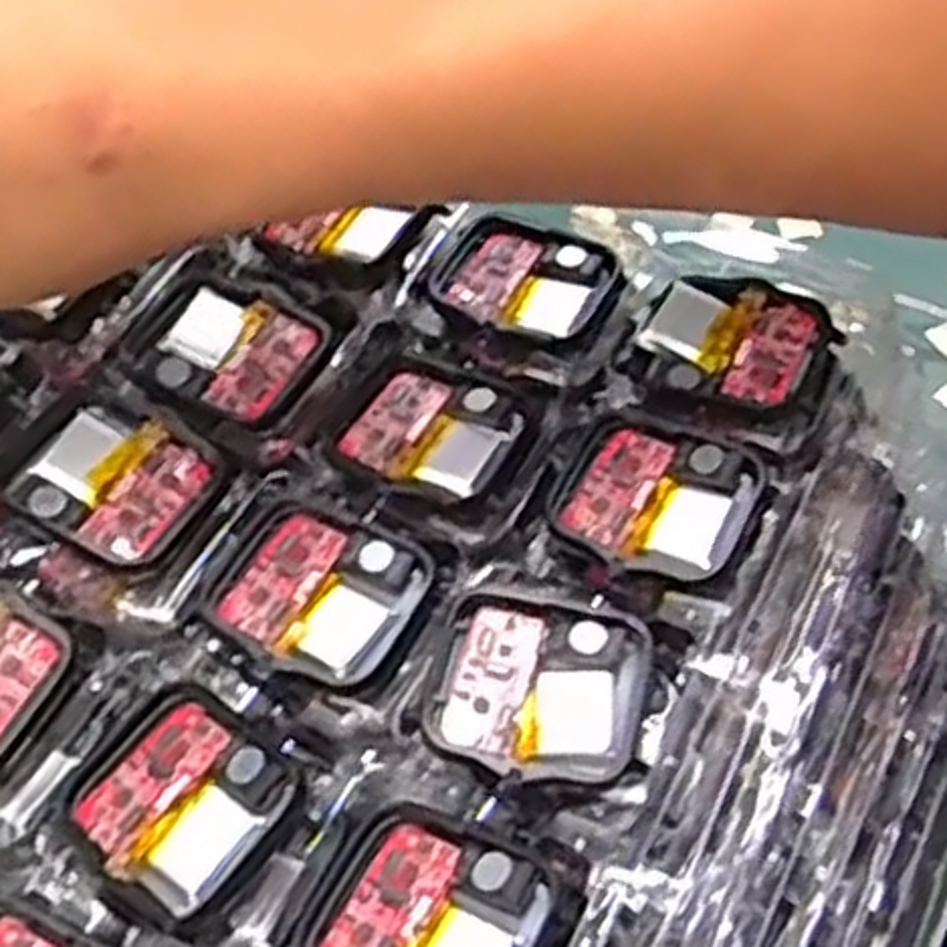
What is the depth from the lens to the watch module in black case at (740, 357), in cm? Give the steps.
Edge pixels: (635, 338), (843, 338)
Real size across the line of sight ~ 5.0 cm
Size in pixels = 843 - 635 = 208 px
Focal length ~ 1330 px
Depth = focal length * real size / size in pixels = 1330 * 5.0 / 208 = 32.0 cm
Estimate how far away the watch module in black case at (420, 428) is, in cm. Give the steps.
Edge pixels: (358, 407), (520, 465)
Real size across the line of sight ~ 4.0 cm
Size in pixels = sqrt((520 - 358)**2 + (465 - 407)**2) = 172 px
Depth = focal length * real size / size in pixels = 1330 * 4.0 / 172 = 30.9 cm
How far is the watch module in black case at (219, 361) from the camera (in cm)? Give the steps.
Edge pixels: (152, 309), (302, 391)
Real size across the line of sight ~ 4.1 cm
Size in pixels = sqrt((302 - 152)**2 + (391 - 309)**2) = 171 px
Depth = focal length * real size / size in pixels = 1330 * 4.1 / 171 = 31.9 cm
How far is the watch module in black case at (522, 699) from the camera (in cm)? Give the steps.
Edge pixels: (436, 669), (642, 714)
Real size across the line of sight ~ 4.2 cm
Size in pixels = sqrt((642 - 436)**2 + (714 - 669)**2) = 211 px
Depth = focal length * real size / size in pixels = 1330 * 4.2 / 211 = 26.5 cm
